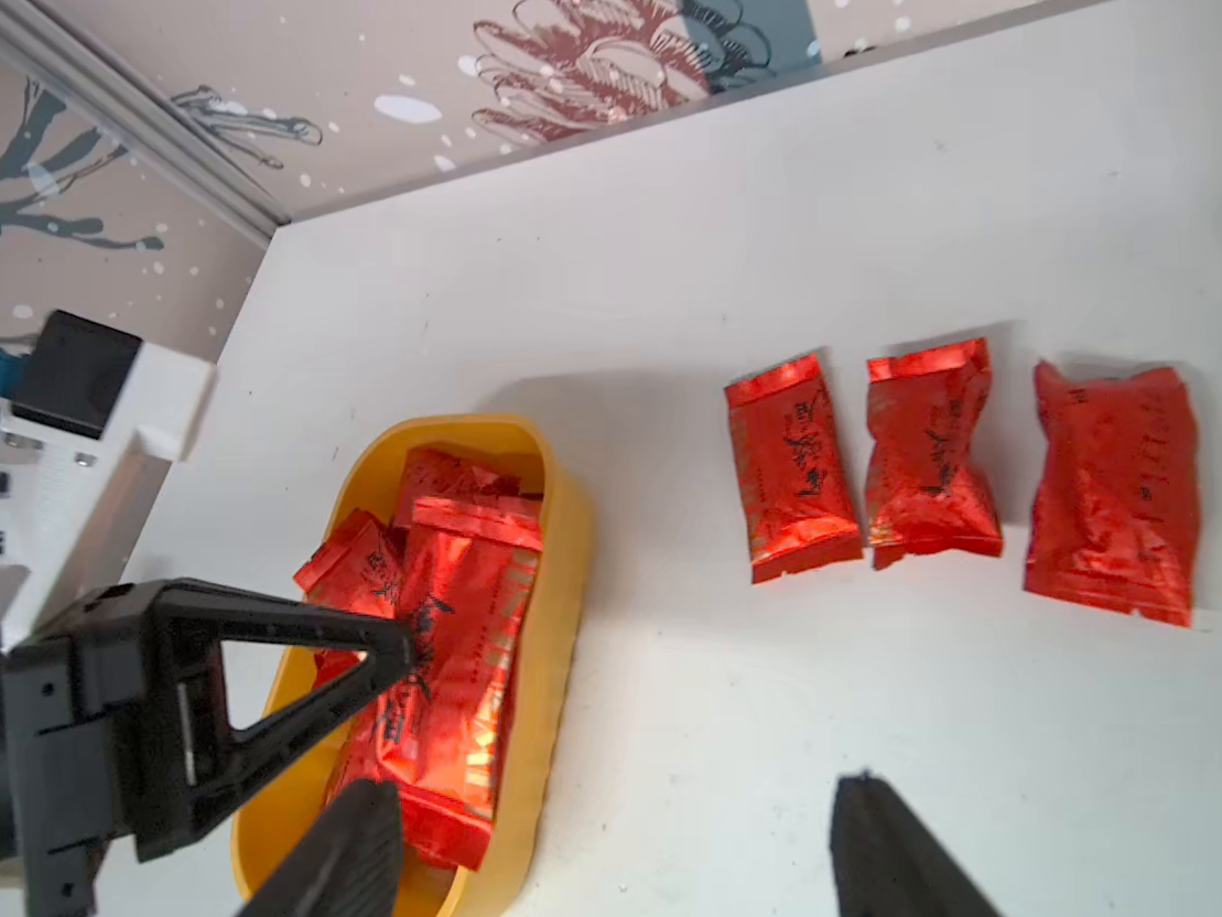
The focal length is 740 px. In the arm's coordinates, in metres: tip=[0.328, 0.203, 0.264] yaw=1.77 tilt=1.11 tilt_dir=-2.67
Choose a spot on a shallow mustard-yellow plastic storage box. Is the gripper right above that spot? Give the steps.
Shallow mustard-yellow plastic storage box: at (520, 460)
Where the gripper would land: (929, 882)
Error right in the image ~ -0.175 m
Error up in the image ~ 0.191 m
Image right, in the arm's axes = (cos(yaw), sin(yaw)) = (cos(1.77), sin(1.77)) = (-0.198, 0.980)
Image up, in the arm's axes = (-sin(yaw), cos(yaw)) = (-0.980, -0.198)
Move = error right * image right + error up * image up = -0.175 * (-0.198, 0.980) + 0.191 * (-0.980, -0.198) = (-0.153, -0.209) m
New position = tip + move = (0.328, 0.203) + (-0.153, -0.209) = (0.175, -0.006) m
Distance to move = sqrt((-0.153)**2 + (-0.209)**2) = 0.259 m
Lined up (within 0.02 m)? 0.259 >= 0.02, so no
